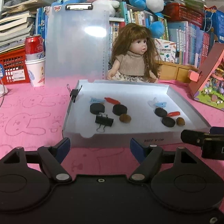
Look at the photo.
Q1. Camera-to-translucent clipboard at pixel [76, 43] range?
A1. Around 38.6 cm.

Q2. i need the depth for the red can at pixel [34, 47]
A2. That's 31.5 cm.

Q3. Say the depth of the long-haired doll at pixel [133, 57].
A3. I'd say 41.0 cm.

